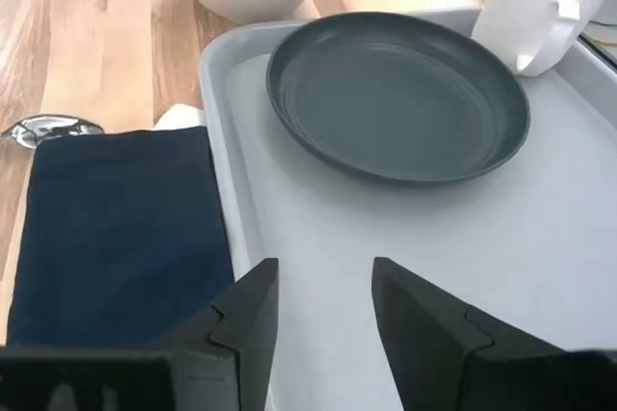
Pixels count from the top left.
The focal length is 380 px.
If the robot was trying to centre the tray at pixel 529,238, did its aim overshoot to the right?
no
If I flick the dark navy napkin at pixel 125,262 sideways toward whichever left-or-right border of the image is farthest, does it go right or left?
right
